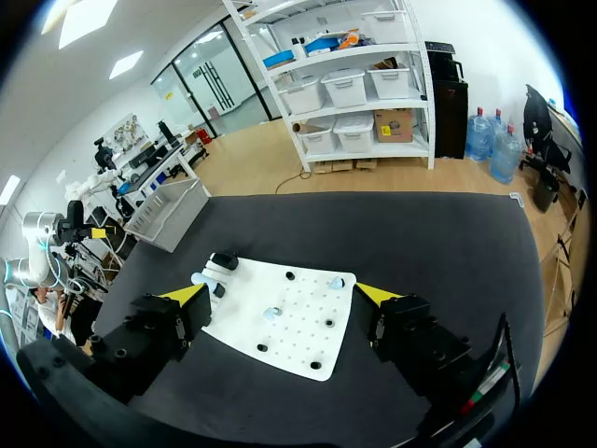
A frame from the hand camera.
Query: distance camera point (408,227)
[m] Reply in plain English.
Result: Point (408,227) has a depth from the camera of 0.28 meters.
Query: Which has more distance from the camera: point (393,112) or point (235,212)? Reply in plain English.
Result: Between point (235,212) and point (393,112), the object deeper in the scene is point (393,112).
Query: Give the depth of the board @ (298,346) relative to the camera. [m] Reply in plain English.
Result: The scene depth at the board @ (298,346) is 0.22 meters.
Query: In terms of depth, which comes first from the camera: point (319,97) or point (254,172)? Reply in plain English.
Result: Of point (254,172) and point (319,97), the one nearer the lens is point (319,97).
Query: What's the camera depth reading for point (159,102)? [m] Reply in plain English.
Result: In camera coordinates, point (159,102) has a depth of 3.53 meters.
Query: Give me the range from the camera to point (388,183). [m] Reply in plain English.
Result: The estimated depth of point (388,183) from the camera is 1.37 meters.
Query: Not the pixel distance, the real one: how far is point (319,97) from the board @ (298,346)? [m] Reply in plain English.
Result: Straight-line distance, point (319,97) to the board @ (298,346): 1.47 meters.
